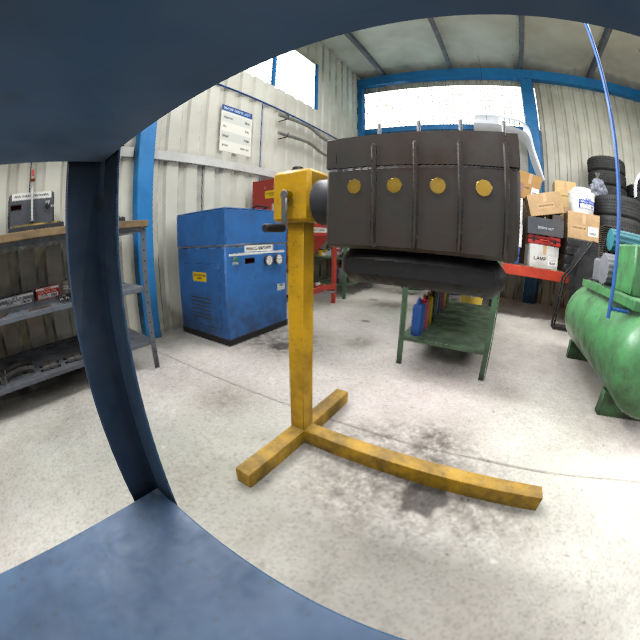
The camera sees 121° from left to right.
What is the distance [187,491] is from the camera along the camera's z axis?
2.599 feet

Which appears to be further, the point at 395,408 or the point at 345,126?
the point at 345,126

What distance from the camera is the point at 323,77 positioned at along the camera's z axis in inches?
136.57

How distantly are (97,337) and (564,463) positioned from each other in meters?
1.401

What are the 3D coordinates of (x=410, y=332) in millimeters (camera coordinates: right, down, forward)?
(550, 76, 1783)

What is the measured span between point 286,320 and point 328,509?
1.900 m

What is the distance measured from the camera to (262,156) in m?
2.915

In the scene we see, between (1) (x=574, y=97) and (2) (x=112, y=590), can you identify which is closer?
(2) (x=112, y=590)

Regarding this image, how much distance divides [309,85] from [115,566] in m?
4.656

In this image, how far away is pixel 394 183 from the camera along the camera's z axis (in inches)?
24.25

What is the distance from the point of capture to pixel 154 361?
163.1 cm

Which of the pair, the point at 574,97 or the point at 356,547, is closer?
the point at 356,547

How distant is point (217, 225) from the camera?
1860mm

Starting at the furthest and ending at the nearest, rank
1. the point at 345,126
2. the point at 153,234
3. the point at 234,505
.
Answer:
the point at 345,126 > the point at 153,234 > the point at 234,505

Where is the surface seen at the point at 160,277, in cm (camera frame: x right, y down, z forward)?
(-130.1, -34.7, 222.1)

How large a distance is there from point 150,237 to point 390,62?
15.508 feet

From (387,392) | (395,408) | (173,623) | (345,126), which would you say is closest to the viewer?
(173,623)

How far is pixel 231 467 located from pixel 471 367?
4.964 ft

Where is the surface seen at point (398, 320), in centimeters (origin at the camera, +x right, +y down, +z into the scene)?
(73.6, 0.5, 277.6)

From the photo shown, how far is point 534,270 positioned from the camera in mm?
2674

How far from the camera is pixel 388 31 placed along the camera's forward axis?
2.797 metres

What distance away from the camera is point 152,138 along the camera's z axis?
5.748ft

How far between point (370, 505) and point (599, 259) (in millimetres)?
2208
